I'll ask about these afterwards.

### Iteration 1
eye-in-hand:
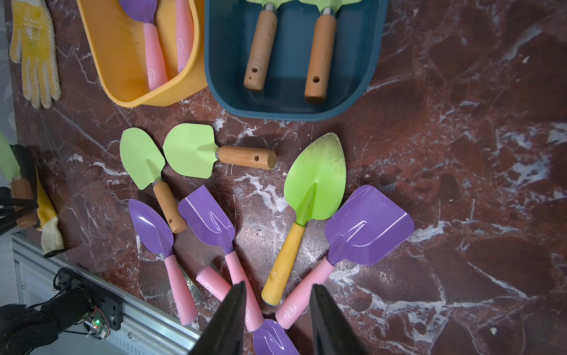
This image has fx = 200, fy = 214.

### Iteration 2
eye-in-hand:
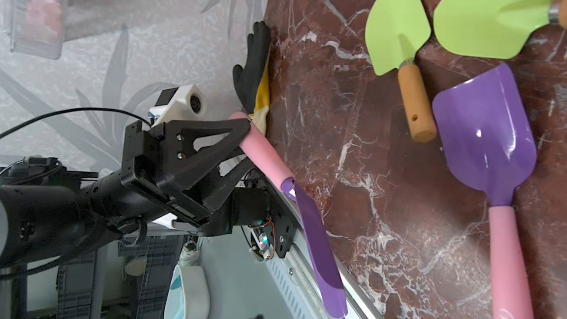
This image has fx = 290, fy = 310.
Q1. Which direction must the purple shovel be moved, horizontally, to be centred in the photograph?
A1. left

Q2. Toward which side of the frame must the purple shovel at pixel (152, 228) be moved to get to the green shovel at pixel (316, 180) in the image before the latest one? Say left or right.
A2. right

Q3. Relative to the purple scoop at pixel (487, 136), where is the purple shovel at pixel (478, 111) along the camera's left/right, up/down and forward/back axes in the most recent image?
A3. 0.5 cm to the left / 2.0 cm up / 0.3 cm forward

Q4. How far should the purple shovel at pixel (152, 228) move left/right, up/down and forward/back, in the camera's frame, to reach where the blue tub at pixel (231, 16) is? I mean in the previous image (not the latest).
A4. 16.3 cm to the right / 25.6 cm up / 11.5 cm back

